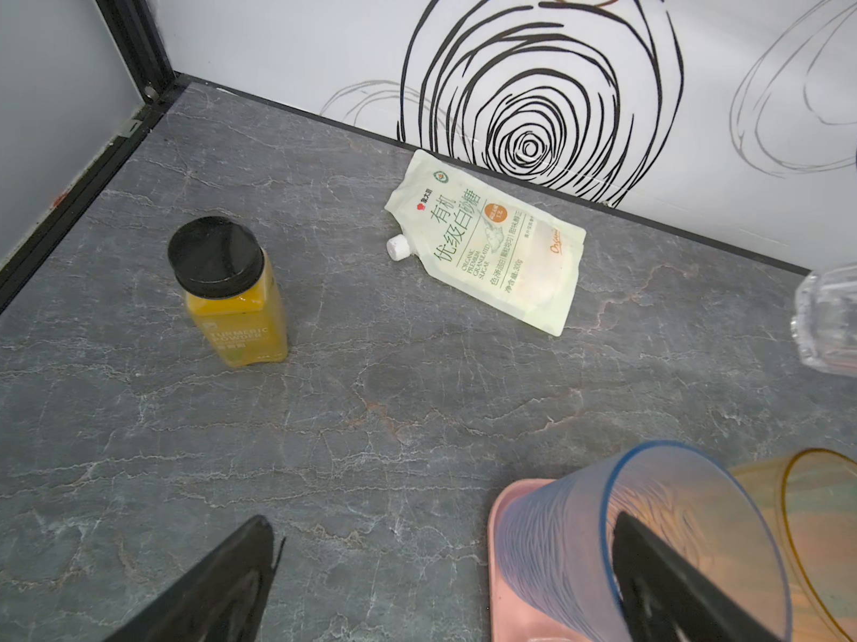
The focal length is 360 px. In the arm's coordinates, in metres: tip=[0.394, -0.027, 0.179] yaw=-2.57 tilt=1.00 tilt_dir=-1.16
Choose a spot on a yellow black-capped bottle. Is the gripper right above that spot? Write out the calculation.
Yellow black-capped bottle: pixel (232, 295)
Where the gripper would land: (378, 539)
Error right in the picture ≈ -0.097 m
Error up in the picture ≈ 0.109 m
Picture right, in the arm's axes = (cos(yaw), sin(yaw)) = (cos(-2.57), sin(-2.57)) = (-0.841, -0.541)
Picture up, in the arm's axes = (-sin(yaw), cos(yaw)) = (0.541, -0.841)
Move = error right · picture right + error up · picture up = -0.097 · (-0.841, -0.541) + 0.109 · (0.541, -0.841) = (0.141, -0.039) m
New position = tip + move = (0.394, -0.027) + (0.141, -0.039) = (0.535, -0.066) m
Distance to move = √(0.141² + (-0.039)²) = 0.146 m
Lined up (within 0.02 m)? 0.146 ≥ 0.02, so no
